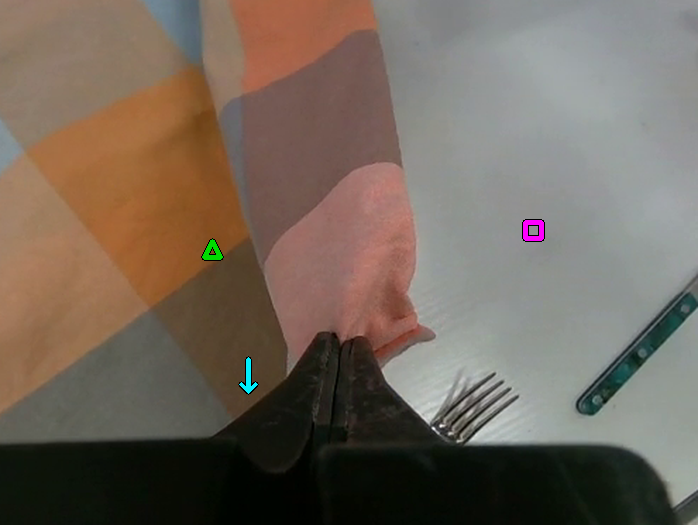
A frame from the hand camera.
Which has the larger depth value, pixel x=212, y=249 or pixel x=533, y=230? pixel x=533, y=230
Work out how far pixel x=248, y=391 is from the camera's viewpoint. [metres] 0.301
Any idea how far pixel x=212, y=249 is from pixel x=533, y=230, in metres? 0.203
